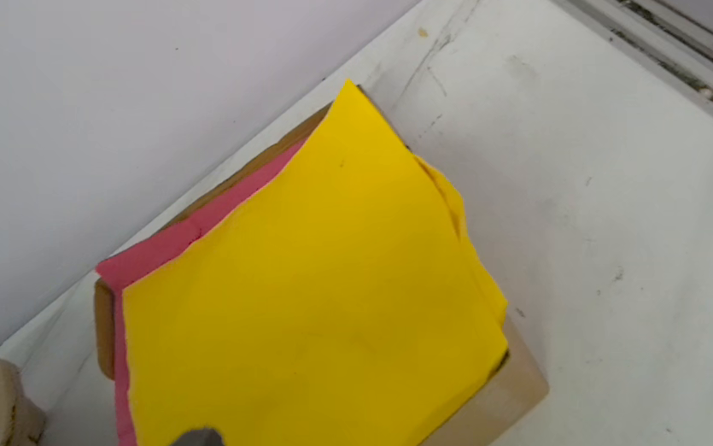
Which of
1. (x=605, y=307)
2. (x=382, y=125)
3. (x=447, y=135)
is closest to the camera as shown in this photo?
(x=605, y=307)

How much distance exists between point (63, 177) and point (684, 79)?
47.1 centimetres

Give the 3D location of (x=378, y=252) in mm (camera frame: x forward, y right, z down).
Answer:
(323, 15, 13)

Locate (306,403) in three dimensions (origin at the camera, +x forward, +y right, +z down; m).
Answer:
(0.308, -0.020, 0.079)

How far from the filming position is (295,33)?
1.632ft

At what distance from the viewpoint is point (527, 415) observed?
28.9cm

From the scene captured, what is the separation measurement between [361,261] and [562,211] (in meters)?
0.117

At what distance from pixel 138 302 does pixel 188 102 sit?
173mm

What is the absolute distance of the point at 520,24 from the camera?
0.408m

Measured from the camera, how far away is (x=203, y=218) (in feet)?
1.341

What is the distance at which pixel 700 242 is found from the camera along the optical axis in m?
0.271

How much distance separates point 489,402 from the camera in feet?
0.862

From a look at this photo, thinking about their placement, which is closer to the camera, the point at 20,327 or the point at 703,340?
the point at 703,340

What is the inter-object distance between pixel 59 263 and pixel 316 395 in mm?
342

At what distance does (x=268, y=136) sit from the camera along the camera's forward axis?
0.504 meters

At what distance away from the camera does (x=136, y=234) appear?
1.728 ft

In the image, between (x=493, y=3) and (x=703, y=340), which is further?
(x=493, y=3)

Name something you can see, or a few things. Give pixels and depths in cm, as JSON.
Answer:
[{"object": "shallow wooden tray", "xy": [480, 428], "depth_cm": 27.6}, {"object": "yellow sheet", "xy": [311, 330], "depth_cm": 32.7}]
